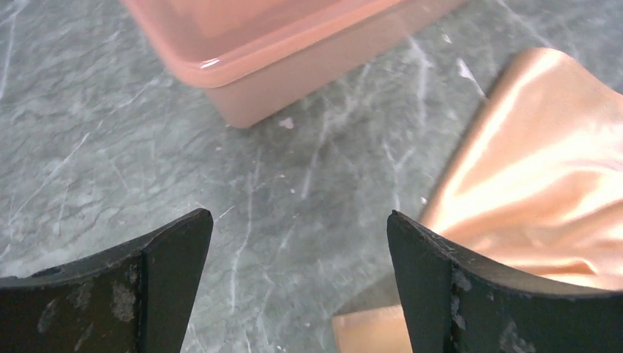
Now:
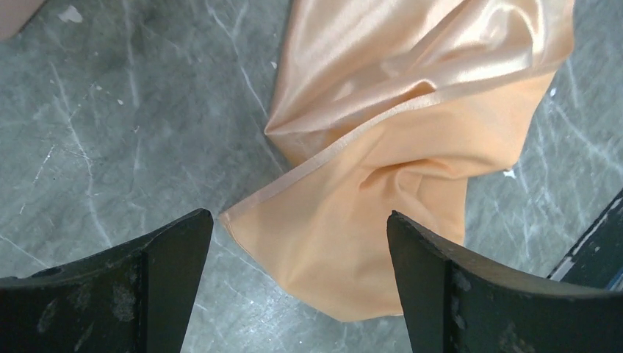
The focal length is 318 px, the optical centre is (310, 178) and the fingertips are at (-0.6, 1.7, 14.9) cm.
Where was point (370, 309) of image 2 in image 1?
out of view
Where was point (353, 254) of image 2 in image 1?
out of view
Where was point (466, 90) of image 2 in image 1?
out of view
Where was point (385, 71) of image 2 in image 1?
[528, 238]
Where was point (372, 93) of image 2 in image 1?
[520, 254]
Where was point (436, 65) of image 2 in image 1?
[592, 249]
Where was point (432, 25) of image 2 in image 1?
[586, 210]
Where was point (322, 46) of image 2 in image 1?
[473, 198]
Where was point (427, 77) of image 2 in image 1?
[585, 258]
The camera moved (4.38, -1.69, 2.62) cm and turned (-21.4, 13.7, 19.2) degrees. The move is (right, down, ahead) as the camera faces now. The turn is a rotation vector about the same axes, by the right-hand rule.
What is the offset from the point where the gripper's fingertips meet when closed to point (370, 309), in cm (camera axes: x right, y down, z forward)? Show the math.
Match in image 1: out of view, so can't triangulate
Estimated depth: about 25.1 cm
Right of the camera = (x - centre x) * depth / focal length = (370 - 310) * 25.1 / 318 = 4.7 cm
Down from the camera = (y - centre y) * depth / focal length = (309 - 178) * 25.1 / 318 = 10.3 cm
From the fingertips = (right, down, depth) - fingertips = (4.7, 10.3, 25.1) - (-0.6, 1.7, 14.9) = (5.3, 8.6, 10.2) cm
Between the fingers? no
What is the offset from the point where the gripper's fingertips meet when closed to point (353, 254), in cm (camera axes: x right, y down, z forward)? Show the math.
Match in image 1: out of view, so can't triangulate
Estimated depth: about 25.3 cm
Right of the camera = (x - centre x) * depth / focal length = (353 - 310) * 25.3 / 318 = 3.4 cm
Down from the camera = (y - centre y) * depth / focal length = (254 - 178) * 25.3 / 318 = 6.0 cm
From the fingertips = (right, down, depth) - fingertips = (3.4, 6.0, 25.3) - (-0.6, 1.7, 14.9) = (4.0, 4.3, 10.4) cm
Between the fingers? no
